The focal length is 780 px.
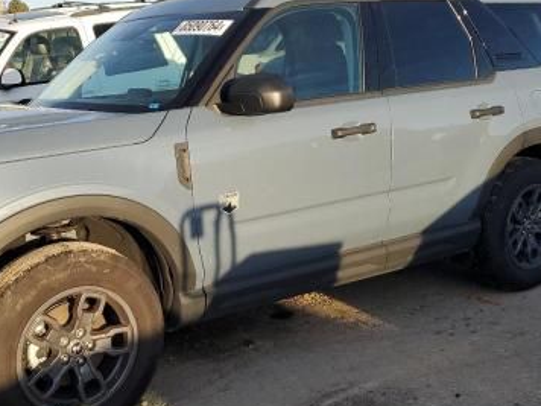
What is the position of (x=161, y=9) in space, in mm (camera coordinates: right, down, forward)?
(-637, -1133, 4568)

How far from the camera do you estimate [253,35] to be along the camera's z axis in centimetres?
387

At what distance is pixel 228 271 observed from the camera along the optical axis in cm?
375

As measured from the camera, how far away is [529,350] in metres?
4.37

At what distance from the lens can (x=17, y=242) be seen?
3221 millimetres

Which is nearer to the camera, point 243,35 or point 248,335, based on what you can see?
point 243,35

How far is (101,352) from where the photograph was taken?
11.1ft

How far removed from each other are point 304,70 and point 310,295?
169 cm

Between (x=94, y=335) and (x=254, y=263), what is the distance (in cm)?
89

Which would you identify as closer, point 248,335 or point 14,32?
point 248,335

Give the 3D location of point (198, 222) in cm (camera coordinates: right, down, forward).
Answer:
(-33, 9, 359)

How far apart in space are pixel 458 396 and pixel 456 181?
1.38 m

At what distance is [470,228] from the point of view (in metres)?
4.87

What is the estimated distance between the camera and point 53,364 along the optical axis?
3.26m

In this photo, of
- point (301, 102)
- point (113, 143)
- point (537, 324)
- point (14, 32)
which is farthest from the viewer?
point (14, 32)

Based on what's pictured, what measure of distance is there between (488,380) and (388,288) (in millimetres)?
1474

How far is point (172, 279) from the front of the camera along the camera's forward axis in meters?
3.60

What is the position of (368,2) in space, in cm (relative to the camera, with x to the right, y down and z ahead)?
(53, -110, 438)

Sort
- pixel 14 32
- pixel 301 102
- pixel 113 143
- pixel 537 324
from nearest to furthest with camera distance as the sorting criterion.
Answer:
pixel 113 143 < pixel 301 102 < pixel 537 324 < pixel 14 32

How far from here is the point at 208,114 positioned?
11.9ft

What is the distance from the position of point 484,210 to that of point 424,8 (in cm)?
127

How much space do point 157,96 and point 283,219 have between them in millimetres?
863

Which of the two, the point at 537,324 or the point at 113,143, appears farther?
the point at 537,324
